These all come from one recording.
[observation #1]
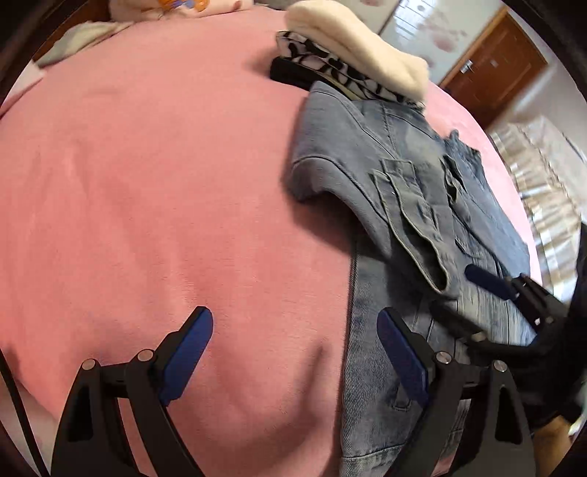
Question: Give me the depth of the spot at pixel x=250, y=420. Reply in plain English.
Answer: Along the camera's viewing axis, the spot at pixel x=250, y=420 is 11.8 cm out.

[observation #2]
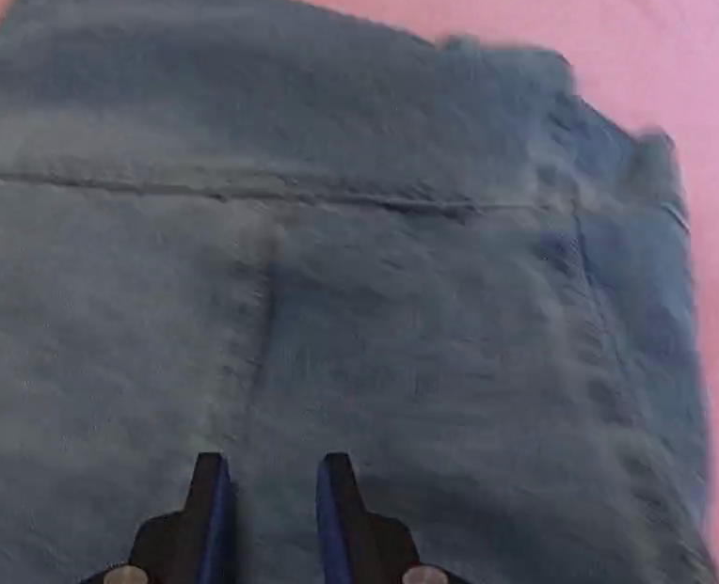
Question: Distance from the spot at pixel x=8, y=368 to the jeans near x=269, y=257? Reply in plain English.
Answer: Going straight from the jeans near x=269, y=257 to the spot at pixel x=8, y=368 covers 7.5 cm.

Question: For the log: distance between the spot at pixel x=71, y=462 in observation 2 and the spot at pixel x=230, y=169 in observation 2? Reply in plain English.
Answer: The segment joining the spot at pixel x=71, y=462 in observation 2 and the spot at pixel x=230, y=169 in observation 2 has a length of 9.7 cm.

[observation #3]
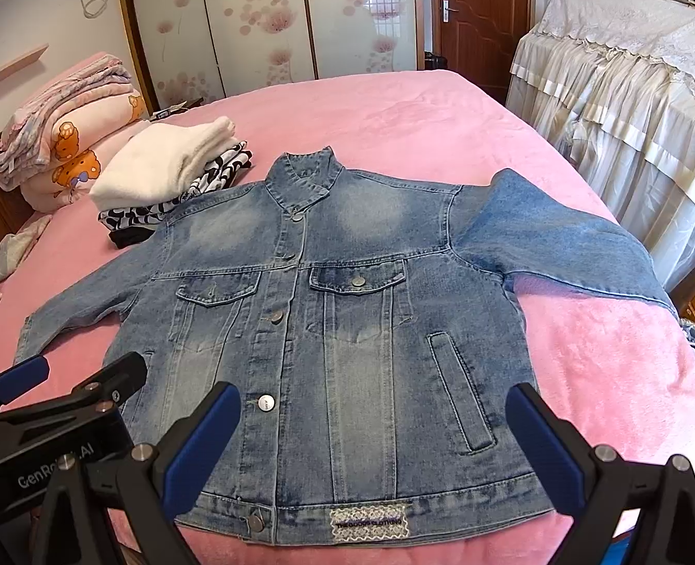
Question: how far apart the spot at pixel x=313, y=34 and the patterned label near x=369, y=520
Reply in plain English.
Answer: A string stretched from the spot at pixel x=313, y=34 to the patterned label near x=369, y=520 would measure 235.5 cm.

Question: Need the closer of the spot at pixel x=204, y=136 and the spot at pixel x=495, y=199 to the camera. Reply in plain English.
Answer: Between the spot at pixel x=204, y=136 and the spot at pixel x=495, y=199, the one closer to the camera is the spot at pixel x=495, y=199.

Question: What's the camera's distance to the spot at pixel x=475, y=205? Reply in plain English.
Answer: The picture puts the spot at pixel x=475, y=205 at a depth of 44.8 cm.

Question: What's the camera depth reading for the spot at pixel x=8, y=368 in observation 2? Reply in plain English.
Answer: The camera's distance to the spot at pixel x=8, y=368 in observation 2 comes out to 12.5 cm.

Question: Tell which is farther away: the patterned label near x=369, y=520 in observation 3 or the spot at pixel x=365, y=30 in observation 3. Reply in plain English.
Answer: Between the patterned label near x=369, y=520 in observation 3 and the spot at pixel x=365, y=30 in observation 3, the object deeper in the scene is the spot at pixel x=365, y=30 in observation 3.

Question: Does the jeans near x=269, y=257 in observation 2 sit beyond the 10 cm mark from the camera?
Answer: yes

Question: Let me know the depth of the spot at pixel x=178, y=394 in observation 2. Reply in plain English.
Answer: Relative to the camera, the spot at pixel x=178, y=394 in observation 2 sits at a depth of 13.1 cm.

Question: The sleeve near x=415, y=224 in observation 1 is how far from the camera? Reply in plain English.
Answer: Measured from the camera, the sleeve near x=415, y=224 in observation 1 is 18.3 cm away.

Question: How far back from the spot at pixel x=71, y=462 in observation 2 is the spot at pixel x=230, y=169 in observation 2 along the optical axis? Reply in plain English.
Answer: Subtracting the depth of the spot at pixel x=71, y=462 in observation 2 from that of the spot at pixel x=230, y=169 in observation 2 gives 5.5 cm.

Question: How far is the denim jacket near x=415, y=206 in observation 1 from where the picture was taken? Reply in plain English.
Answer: The depth of the denim jacket near x=415, y=206 in observation 1 is 19.7 cm.

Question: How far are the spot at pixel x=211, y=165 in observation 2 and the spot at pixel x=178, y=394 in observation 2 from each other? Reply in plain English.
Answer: The distance of the spot at pixel x=211, y=165 in observation 2 from the spot at pixel x=178, y=394 in observation 2 is about 7.4 cm.

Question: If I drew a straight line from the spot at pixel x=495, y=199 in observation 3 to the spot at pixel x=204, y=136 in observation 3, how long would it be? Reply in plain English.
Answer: The distance of the spot at pixel x=495, y=199 in observation 3 from the spot at pixel x=204, y=136 in observation 3 is about 55.9 cm.

